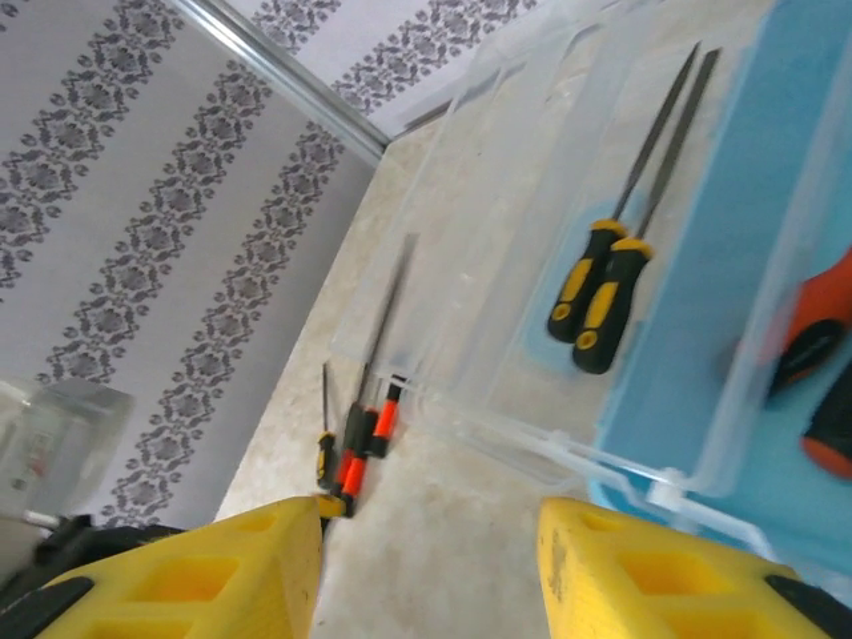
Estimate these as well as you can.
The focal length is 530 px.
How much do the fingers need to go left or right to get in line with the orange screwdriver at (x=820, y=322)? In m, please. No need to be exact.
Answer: Right by 0.16 m
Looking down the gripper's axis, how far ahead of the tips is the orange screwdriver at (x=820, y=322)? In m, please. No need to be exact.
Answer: 0.12 m
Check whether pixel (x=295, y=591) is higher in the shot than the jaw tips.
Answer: No
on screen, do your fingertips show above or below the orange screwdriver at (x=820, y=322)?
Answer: Below
